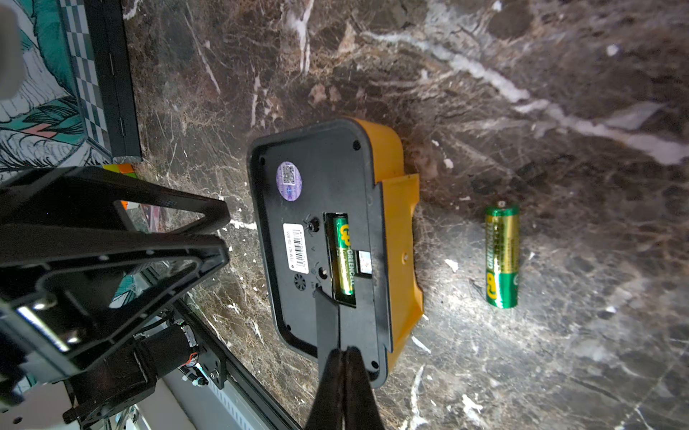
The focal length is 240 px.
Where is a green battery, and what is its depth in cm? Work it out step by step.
Position in the image: (501, 214)
Edge pixels: (502, 201), (502, 308)
Span in the image = 308 - 201 = 107 px
Physical span ≈ 5.0 cm
Distance = focal length * physical span / span in the image = 240 * 5.0 / 107 = 11.2 cm
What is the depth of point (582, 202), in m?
0.104
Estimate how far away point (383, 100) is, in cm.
14.4
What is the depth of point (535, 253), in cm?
11.8
